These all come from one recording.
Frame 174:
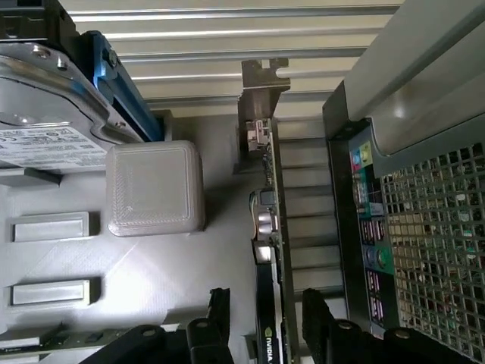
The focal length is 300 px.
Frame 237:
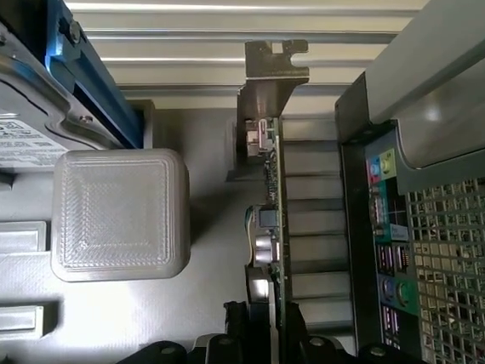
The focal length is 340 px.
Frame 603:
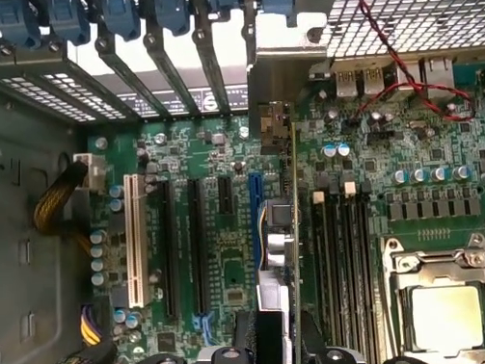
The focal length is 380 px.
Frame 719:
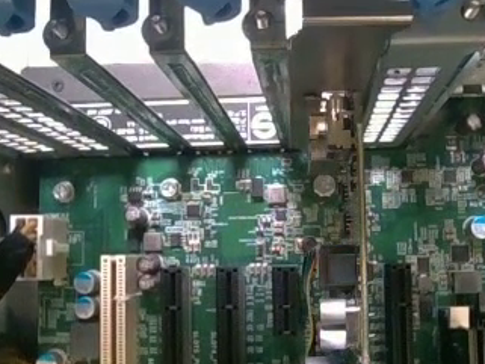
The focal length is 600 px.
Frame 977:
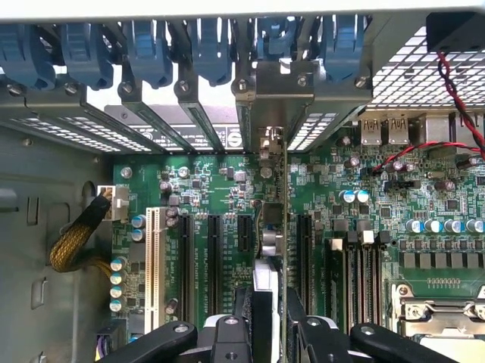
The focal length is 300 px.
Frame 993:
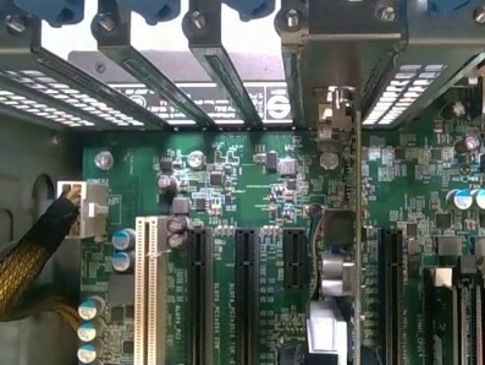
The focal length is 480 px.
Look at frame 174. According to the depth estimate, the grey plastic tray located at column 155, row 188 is 8.9cm from the camera.
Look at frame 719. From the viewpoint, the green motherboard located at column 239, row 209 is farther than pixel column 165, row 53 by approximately 10.2cm.
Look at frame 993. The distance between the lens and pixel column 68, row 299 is 21.5cm.
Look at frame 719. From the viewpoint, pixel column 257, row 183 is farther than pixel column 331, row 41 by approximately 10.6cm.
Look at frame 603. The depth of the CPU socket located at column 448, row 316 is 24.0cm.
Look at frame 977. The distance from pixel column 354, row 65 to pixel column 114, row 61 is 8.0cm.
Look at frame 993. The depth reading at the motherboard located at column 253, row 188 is 21.3cm.
